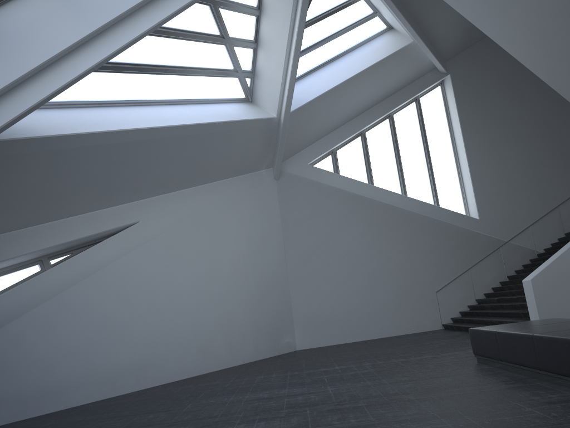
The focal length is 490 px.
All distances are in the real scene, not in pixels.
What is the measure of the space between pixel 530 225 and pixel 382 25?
938cm

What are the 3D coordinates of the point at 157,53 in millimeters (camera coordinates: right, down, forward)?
(-2863, -3587, 11063)

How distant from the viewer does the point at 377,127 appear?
18.8 meters

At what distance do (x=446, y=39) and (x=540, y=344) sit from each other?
15088mm

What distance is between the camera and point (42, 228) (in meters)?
9.52

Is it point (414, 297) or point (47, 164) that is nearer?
point (47, 164)

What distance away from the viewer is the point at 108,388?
9.67 meters

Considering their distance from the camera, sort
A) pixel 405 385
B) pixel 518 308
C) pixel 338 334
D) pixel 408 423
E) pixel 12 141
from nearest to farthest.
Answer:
pixel 408 423, pixel 405 385, pixel 12 141, pixel 518 308, pixel 338 334

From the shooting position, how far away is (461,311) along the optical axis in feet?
56.8

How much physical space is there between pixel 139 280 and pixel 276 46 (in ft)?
23.5

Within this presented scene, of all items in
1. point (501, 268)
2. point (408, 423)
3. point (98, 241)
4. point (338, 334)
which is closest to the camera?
point (408, 423)

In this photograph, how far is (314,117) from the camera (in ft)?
53.4

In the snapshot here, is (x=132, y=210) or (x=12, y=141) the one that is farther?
(x=132, y=210)

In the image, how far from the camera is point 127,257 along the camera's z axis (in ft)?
35.1

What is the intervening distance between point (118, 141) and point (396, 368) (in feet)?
22.7

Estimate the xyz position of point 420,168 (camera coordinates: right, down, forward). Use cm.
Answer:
(518, -174, 1888)

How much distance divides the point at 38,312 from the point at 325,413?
575cm

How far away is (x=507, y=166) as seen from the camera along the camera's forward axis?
1919 centimetres

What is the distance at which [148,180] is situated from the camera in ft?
37.7

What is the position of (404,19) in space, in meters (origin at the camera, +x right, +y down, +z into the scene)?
(3.69, -6.02, 15.27)

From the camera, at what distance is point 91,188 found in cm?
1009

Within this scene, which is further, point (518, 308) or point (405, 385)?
point (518, 308)

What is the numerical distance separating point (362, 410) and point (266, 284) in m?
9.28
